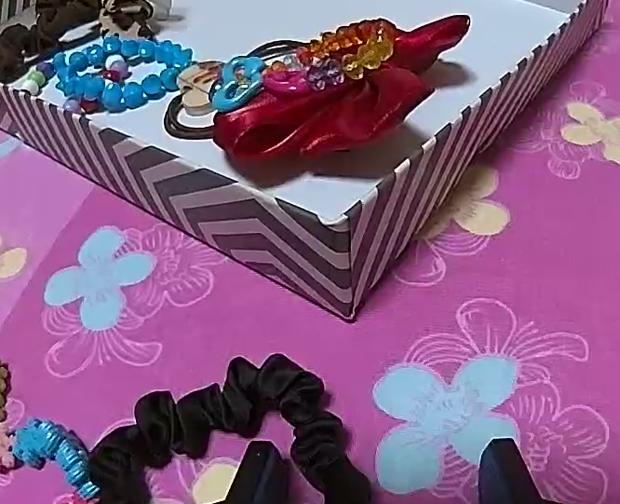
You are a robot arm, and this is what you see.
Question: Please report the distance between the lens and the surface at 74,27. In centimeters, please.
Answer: 29.6

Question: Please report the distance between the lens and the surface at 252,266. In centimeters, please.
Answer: 16.6

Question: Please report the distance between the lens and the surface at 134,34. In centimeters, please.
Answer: 27.6

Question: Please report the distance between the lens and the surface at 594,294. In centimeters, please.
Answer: 14.8

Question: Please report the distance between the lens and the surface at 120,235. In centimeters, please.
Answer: 18.9

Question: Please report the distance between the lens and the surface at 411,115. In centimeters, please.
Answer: 21.0

